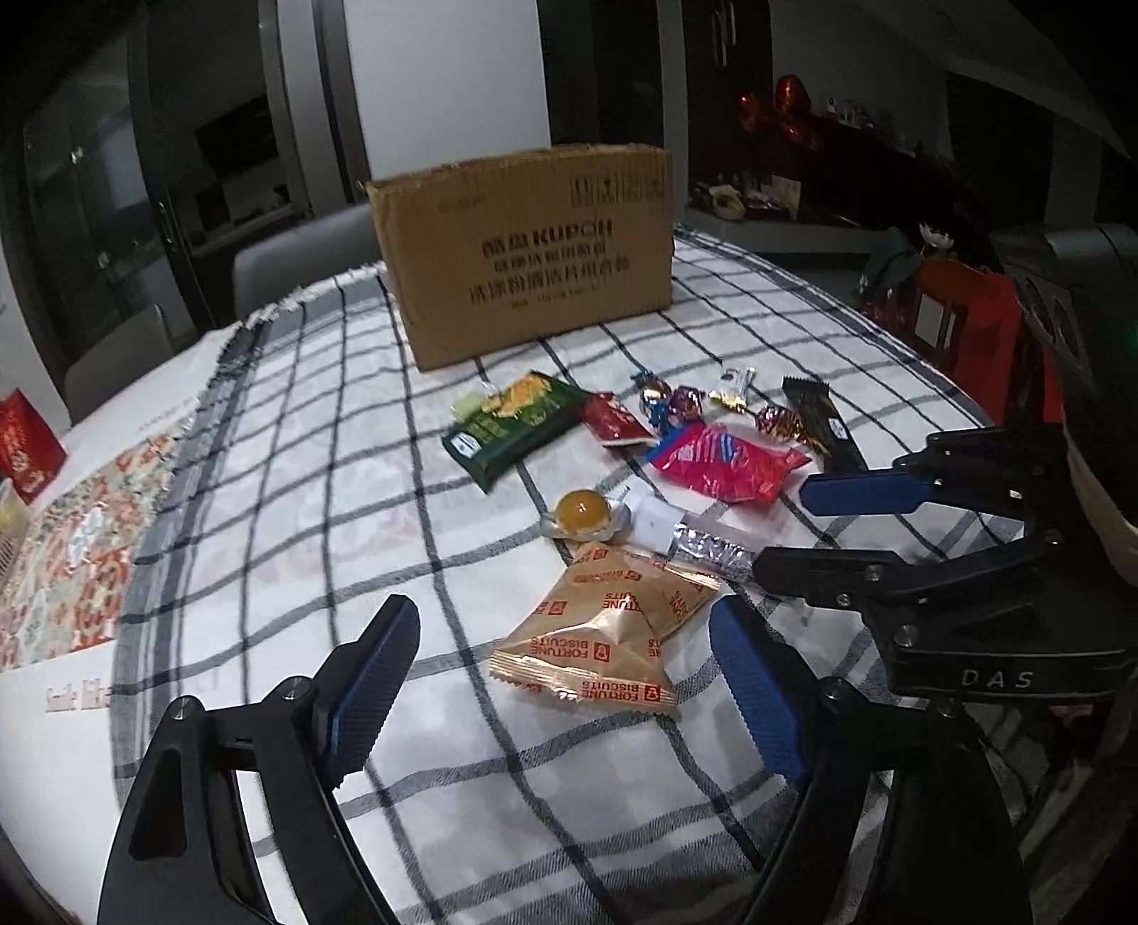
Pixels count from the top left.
The pink packet at x=726, y=456 is roughly four centimetres across.
In the comparison between the cardboard box and the yellow jelly cup, the closer to the camera is the yellow jelly cup.
Checking the pink packet at x=726, y=456 against the green packet at x=513, y=420, the farther from the camera turns out to be the green packet.
